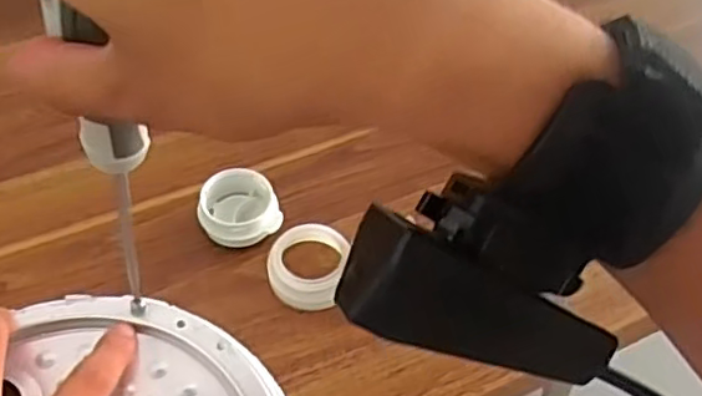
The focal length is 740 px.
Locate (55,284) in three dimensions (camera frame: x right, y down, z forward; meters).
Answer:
(-0.152, 0.044, 0.380)

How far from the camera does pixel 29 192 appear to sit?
1.371 ft

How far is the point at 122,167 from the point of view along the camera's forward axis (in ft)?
0.856

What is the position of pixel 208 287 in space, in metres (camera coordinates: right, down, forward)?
(-0.073, 0.046, 0.380)

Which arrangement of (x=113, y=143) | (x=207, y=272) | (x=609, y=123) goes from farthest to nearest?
(x=207, y=272), (x=113, y=143), (x=609, y=123)

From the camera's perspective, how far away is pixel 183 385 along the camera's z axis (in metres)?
0.335

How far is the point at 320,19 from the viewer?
15.5cm

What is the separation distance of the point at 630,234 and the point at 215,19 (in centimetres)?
10.1

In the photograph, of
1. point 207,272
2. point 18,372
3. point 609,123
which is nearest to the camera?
point 609,123

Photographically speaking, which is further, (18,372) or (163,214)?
(163,214)

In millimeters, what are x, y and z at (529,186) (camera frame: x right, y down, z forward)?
(38, -3, 159)

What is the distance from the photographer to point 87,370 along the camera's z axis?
0.304 metres

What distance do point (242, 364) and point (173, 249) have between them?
89 mm

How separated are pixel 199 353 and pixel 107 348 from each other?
0.132 ft

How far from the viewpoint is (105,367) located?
1.013 feet

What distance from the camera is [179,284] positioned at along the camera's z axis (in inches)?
14.93

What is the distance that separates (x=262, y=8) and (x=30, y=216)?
0.300 metres

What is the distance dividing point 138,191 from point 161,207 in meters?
0.017

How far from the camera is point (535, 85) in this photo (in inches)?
5.90

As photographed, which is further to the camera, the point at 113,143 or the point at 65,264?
the point at 65,264

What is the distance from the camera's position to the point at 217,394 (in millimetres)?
331
